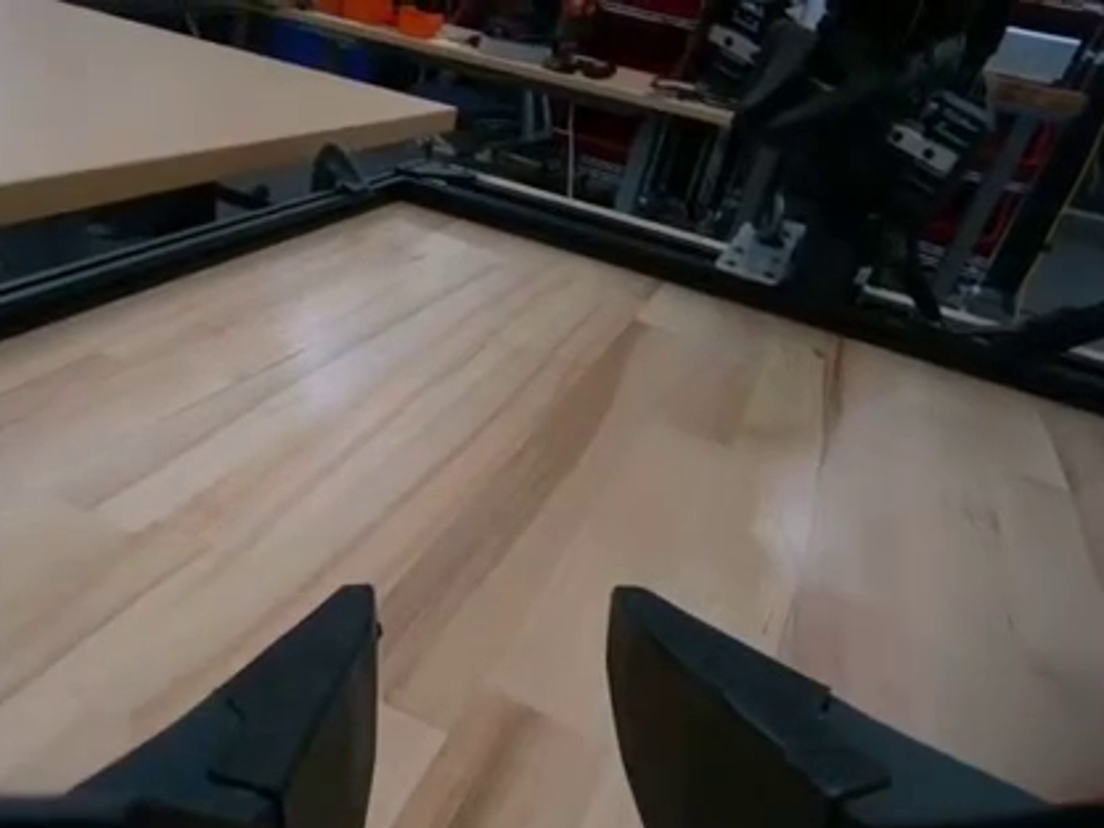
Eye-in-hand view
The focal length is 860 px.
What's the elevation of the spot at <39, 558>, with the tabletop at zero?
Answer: 0.000 meters
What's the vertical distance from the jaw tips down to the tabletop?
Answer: 0.131 meters
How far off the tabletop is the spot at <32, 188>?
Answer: 0.033 meters
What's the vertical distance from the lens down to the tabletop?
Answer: 0.203 meters
